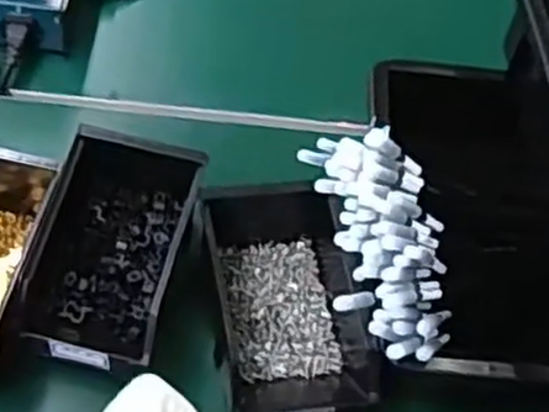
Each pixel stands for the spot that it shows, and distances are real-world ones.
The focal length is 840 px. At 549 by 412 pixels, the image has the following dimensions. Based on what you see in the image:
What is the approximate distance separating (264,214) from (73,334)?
0.185 metres

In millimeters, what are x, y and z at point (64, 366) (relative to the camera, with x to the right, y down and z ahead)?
(-152, 116, 585)

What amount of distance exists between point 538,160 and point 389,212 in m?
0.133

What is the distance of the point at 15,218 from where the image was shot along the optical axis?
65.2 cm

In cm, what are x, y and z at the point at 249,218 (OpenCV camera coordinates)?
(-2.2, 1.1, 67.8)

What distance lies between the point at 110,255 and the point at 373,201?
0.683 feet

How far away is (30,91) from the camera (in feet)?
2.446

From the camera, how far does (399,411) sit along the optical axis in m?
0.613

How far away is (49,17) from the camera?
0.746m

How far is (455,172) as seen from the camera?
0.660 metres

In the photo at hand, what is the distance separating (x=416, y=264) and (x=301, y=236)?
0.137m

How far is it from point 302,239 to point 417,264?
0.136 m

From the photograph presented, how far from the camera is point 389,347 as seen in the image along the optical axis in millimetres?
546

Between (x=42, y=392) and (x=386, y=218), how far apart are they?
27.2 centimetres

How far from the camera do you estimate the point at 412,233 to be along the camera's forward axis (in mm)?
579

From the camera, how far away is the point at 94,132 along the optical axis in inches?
24.96

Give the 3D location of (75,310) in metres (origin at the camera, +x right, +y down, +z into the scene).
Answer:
(-0.146, 0.077, 0.598)

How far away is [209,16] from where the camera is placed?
3.019 feet
